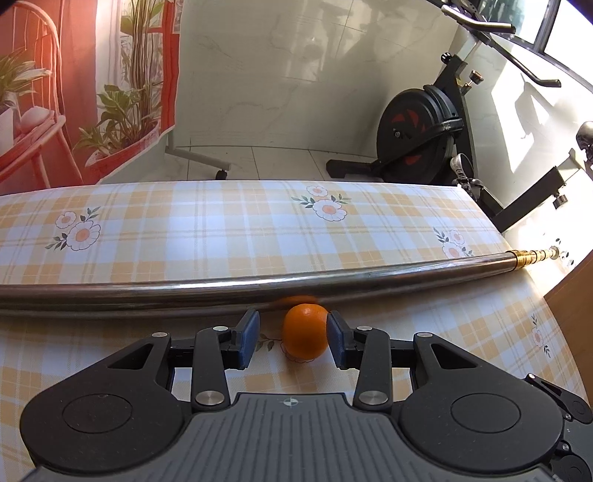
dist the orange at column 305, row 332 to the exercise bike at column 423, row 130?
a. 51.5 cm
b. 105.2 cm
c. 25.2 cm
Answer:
b
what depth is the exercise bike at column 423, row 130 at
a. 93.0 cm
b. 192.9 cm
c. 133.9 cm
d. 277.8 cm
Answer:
a
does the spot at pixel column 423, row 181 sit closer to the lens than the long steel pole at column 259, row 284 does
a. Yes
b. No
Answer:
b
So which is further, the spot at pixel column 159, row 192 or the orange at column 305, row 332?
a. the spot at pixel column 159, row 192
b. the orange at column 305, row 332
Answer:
a
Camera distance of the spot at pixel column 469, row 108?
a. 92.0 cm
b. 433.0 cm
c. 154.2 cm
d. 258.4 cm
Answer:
a
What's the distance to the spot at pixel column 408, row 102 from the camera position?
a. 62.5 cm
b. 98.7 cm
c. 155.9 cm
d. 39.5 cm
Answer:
b
